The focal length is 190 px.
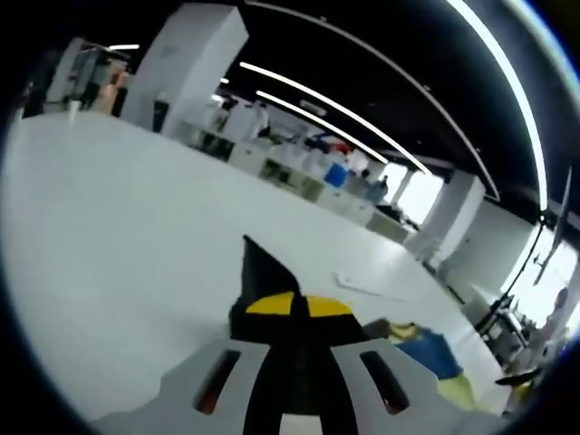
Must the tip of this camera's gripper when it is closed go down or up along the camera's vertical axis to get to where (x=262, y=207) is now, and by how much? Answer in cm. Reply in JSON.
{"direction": "up", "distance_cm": 6.5}

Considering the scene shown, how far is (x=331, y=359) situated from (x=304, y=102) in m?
6.51

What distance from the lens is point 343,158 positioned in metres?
6.09

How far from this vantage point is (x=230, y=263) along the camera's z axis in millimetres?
301

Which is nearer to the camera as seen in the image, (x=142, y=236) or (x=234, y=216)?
(x=142, y=236)

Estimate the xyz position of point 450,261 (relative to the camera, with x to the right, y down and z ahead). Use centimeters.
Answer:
(346.1, 110.2, 321.9)

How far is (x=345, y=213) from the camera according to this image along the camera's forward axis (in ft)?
7.87

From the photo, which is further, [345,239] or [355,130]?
[355,130]

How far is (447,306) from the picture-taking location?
544mm

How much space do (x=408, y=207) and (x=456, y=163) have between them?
201.7 centimetres

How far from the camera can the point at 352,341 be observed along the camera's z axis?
0.06 metres

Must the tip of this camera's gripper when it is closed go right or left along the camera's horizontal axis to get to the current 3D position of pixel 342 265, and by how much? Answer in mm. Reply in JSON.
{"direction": "right", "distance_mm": 122}

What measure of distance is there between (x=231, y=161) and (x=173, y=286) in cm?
206.8

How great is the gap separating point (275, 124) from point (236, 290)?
6.67 meters

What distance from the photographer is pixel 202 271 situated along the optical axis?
25.1 centimetres

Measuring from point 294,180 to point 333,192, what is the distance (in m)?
2.53

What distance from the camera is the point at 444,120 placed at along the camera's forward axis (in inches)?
92.06

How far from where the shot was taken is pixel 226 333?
18.2 cm

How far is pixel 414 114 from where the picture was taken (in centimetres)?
293.5

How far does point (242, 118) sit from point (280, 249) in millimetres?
2015

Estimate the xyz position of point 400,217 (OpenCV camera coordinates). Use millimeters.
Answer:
(1534, 79, 2596)

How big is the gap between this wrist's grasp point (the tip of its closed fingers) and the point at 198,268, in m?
0.20

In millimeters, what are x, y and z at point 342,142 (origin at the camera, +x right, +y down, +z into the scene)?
(1476, -2322, 5987)

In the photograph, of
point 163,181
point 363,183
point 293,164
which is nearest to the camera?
point 163,181

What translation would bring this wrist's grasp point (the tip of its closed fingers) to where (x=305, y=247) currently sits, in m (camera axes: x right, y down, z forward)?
(0.024, 0.040, 0.366)

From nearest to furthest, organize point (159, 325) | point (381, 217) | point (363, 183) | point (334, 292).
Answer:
point (159, 325)
point (334, 292)
point (381, 217)
point (363, 183)

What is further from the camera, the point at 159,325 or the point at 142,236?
the point at 142,236
